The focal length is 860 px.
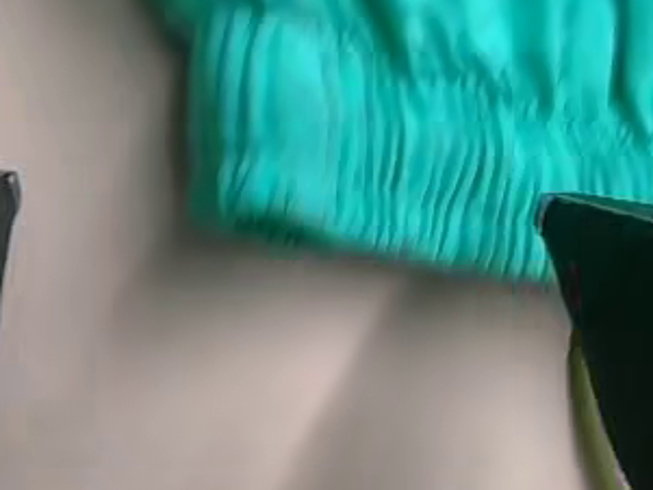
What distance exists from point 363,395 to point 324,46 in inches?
2.00

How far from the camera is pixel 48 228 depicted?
0.108m

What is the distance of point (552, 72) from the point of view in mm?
129

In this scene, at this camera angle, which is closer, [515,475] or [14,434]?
[14,434]

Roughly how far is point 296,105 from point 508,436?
6.6 cm

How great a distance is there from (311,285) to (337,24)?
0.037 metres

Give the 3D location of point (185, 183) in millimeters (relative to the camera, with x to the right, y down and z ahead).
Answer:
(-20, -9, 119)

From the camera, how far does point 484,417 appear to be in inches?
5.45

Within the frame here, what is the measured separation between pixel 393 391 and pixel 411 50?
0.163ft

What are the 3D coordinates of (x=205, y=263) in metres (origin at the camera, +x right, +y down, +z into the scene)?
(-0.017, 0.002, 0.118)

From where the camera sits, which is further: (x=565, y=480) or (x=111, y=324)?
(x=565, y=480)

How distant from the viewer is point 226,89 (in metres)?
0.103

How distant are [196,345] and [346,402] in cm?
2.4

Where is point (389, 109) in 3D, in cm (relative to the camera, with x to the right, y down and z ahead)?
(0.9, -1.9, 12.0)

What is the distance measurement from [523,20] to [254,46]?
4.6 centimetres

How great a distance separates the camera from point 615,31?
13.7cm

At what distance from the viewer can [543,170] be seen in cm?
12.7

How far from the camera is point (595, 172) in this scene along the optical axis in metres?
0.130

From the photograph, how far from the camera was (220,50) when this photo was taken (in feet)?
0.344

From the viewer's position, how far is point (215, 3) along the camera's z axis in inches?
4.23

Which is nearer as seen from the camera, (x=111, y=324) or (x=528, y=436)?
(x=111, y=324)
